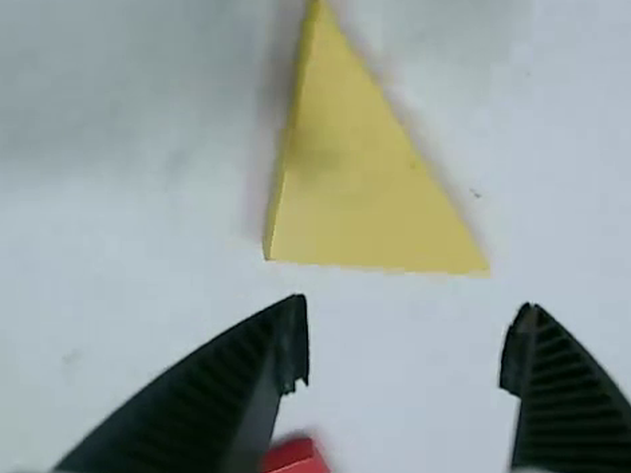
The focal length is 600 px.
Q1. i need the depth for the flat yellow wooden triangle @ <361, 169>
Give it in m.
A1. 0.160 meters

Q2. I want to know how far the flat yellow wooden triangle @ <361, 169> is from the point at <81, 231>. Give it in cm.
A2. 7.4 centimeters

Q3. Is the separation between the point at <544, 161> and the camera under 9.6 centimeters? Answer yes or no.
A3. no

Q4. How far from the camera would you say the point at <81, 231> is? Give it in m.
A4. 0.156 meters

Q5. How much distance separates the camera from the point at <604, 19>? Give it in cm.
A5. 15.1 centimeters

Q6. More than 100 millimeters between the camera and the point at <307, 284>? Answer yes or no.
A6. yes

